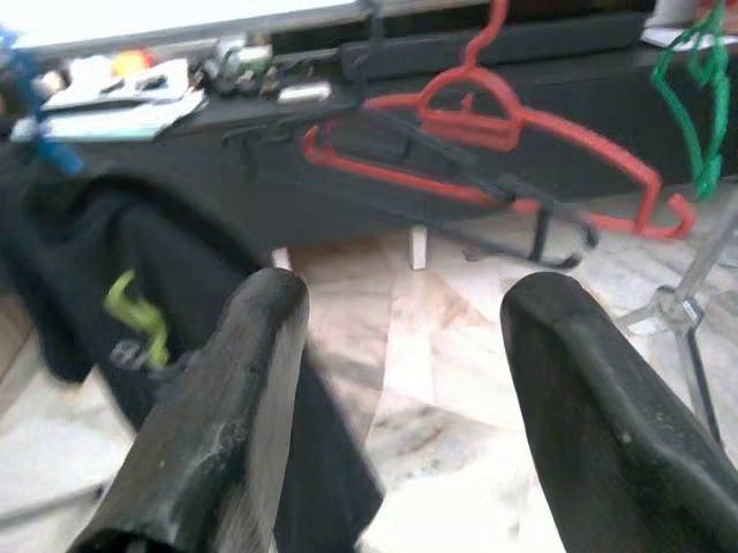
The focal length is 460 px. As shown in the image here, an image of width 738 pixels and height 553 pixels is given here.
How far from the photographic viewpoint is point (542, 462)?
8.4 cm

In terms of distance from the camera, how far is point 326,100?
3.177 ft

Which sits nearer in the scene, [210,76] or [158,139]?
[158,139]

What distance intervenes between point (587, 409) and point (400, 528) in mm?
853

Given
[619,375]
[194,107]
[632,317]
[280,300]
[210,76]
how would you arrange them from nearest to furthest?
[619,375], [280,300], [632,317], [194,107], [210,76]

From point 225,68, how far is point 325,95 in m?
0.339

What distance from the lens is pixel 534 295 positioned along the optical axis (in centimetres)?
8.9

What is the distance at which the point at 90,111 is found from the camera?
0.930 m

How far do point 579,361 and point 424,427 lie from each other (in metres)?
0.938

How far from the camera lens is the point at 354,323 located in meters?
1.197

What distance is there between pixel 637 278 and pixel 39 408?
1.562 metres

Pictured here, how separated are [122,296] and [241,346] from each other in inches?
11.54

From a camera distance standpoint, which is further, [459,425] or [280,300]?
[459,425]

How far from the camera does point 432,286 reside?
4.216 feet

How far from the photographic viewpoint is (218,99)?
3.405 ft

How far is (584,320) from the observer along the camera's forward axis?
76mm

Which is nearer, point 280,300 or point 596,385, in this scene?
point 596,385

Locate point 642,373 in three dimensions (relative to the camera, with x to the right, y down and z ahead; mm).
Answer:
(39, 14, 66)

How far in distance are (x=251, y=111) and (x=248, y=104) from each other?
44 mm

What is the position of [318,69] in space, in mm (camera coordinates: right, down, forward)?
(-129, -504, 1115)

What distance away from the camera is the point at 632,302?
3.944 feet

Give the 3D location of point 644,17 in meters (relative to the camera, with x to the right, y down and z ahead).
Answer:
(0.679, -0.646, 1.137)

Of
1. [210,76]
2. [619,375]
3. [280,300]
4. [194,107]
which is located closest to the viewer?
[619,375]
